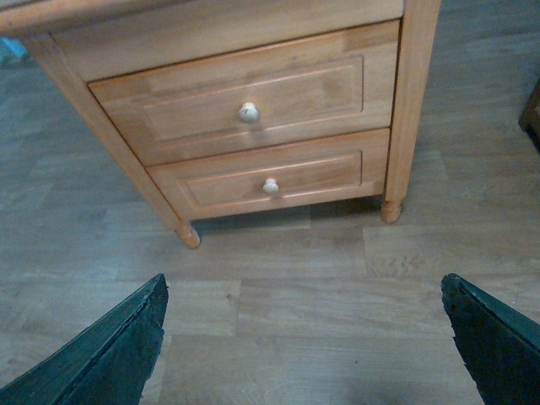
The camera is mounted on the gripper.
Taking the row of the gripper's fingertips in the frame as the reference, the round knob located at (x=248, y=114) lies above it.
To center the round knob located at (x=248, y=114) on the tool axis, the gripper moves 0.04 metres to the left and 0.04 metres down.
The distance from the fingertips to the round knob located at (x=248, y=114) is 0.35 metres.
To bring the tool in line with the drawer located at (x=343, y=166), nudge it right.
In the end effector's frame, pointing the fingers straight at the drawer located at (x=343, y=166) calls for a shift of 0.10 metres to the right and 0.14 metres down.
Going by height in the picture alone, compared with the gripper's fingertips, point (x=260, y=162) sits higher.
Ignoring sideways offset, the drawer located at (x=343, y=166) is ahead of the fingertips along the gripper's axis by 0.41 metres.
